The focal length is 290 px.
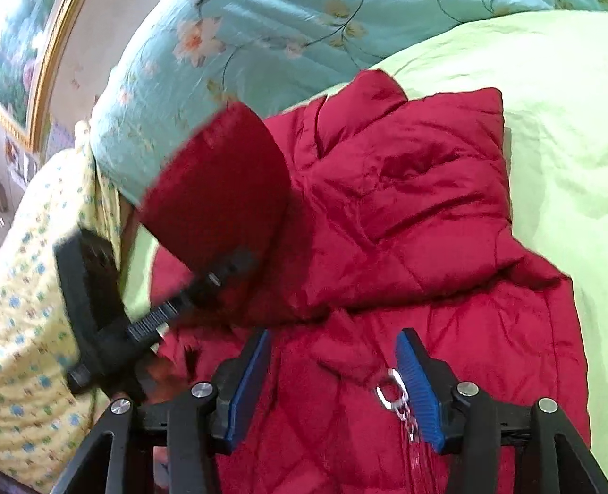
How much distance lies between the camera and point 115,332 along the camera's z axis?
0.14 m

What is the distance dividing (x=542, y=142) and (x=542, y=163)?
26 mm

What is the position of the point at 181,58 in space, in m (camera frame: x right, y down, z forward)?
(-0.235, -0.351, 0.426)

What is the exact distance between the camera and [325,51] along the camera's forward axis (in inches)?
15.73

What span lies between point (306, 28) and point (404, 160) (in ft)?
1.11

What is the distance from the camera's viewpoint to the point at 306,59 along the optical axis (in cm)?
41.7

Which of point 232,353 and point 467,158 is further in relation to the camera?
point 232,353

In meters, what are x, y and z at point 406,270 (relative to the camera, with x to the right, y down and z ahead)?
(0.064, 0.015, 0.173)

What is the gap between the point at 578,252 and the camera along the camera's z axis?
12.5cm

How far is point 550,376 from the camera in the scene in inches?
3.35

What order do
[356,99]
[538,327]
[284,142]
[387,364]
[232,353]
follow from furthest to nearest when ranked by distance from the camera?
[284,142]
[356,99]
[232,353]
[387,364]
[538,327]

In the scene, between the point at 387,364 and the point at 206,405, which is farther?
the point at 387,364

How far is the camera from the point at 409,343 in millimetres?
96

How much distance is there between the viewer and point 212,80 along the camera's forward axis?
460 millimetres

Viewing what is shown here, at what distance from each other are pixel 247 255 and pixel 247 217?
2.9cm

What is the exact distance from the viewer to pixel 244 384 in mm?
80

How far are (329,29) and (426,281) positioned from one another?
42.0 centimetres

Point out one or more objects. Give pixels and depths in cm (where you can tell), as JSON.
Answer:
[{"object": "teal floral quilt", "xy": [324, 5]}, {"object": "sleeve", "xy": [220, 198], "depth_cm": 20.0}, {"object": "red quilted jacket", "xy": [418, 227], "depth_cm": 18.8}, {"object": "light green bedsheet", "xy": [607, 123]}, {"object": "yellow patterned blanket", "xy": [17, 312]}]
